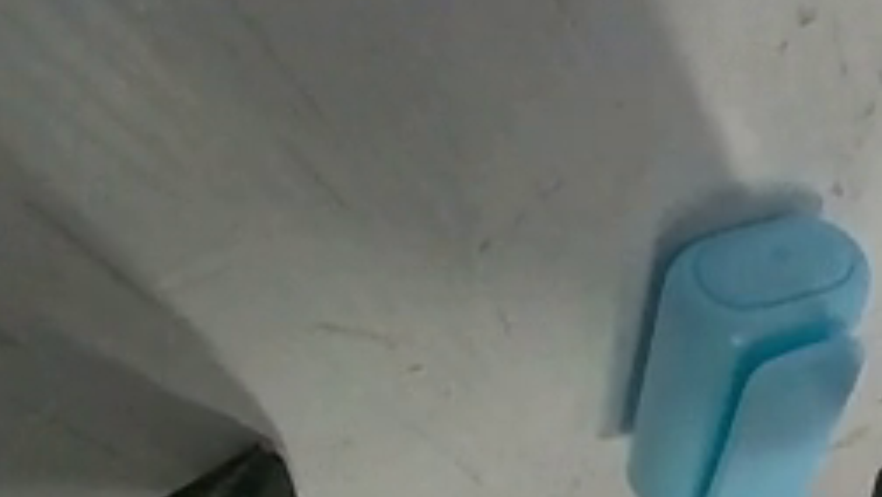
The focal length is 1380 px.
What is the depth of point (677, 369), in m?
0.151
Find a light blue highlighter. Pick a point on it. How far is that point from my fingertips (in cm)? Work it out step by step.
Where the fingertips would meet: at (575, 490), depth ≈ 14.9 cm
Light blue highlighter: at (757, 355), depth ≈ 14.4 cm
Ahead = object depth - fingertip depth = 14.4 - 14.9 = -0.5 cm
Right of the fingertips ≈ 1.9 cm
Down from the fingertips ≈ -1.5 cm
Total distance = √(ahead² + right² + down²) = √((-0.5)² + 1.9² + (-1.5)²) = 2.5 cm
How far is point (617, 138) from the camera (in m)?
0.132
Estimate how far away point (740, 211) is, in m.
0.150
